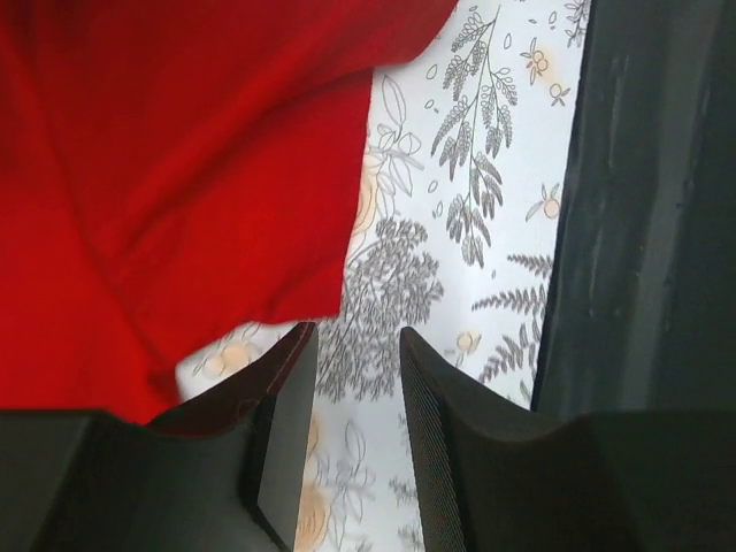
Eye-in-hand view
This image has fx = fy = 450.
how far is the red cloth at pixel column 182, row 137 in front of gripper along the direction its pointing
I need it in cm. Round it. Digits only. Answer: 7
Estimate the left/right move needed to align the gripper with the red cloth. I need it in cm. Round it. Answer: 7 left
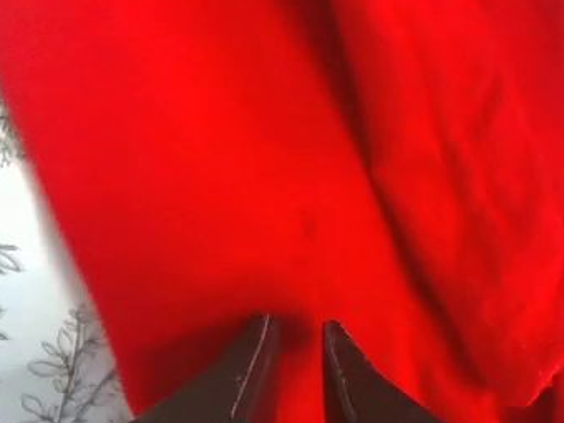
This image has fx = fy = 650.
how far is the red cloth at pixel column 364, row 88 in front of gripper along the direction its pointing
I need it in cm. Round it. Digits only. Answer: 4
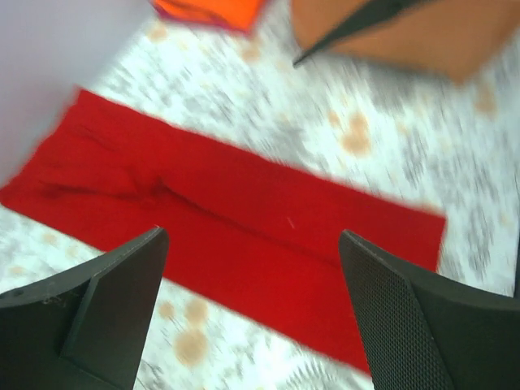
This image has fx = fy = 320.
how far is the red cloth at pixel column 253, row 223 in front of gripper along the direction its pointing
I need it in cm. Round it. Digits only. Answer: 17
